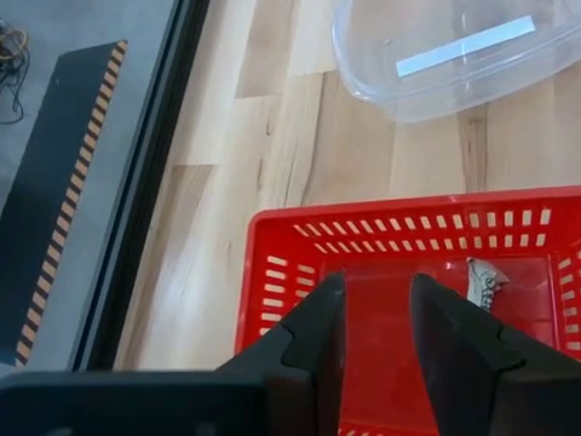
how much do we translate the arm in the plane perpendicular to the gripper's axis to target the red basket at pixel (438, 208)
Measure in mm. No need to be exact. Use a full sentence. The end effector points straight at the red basket at pixel (438, 208) after shifting 29 millimeters to the right and 5 millimeters up.
Estimate the camera's range to the red basket at pixel (438, 208). Measure in mm. No need to be exact. Use a full sentence. The depth of the red basket at pixel (438, 208) is 165 millimeters.
